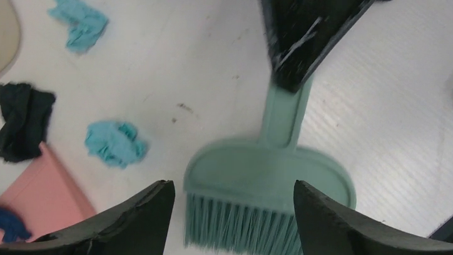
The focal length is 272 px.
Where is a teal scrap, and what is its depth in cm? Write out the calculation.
Pixel: (115, 142)
Edges: (113, 166), (119, 121)
Span in pixels = sqrt((119 - 113)**2 + (166 - 121)**2) = 45 px
Real span ~ 4.4 cm
Distance = focal length * real span / span in pixels = 272 * 4.4 / 45 = 26.6 cm
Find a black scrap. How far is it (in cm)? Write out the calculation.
Pixel: (24, 120)
Edges: (24, 160), (26, 82)
Span in pixels = sqrt((26 - 24)**2 + (160 - 82)**2) = 78 px
Real span ~ 8.1 cm
Distance = focal length * real span / span in pixels = 272 * 8.1 / 78 = 28.2 cm
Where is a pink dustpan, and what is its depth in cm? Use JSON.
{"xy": [47, 188], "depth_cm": 28.8}
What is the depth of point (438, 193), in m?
0.22
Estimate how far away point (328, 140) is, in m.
0.24
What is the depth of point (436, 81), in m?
0.22
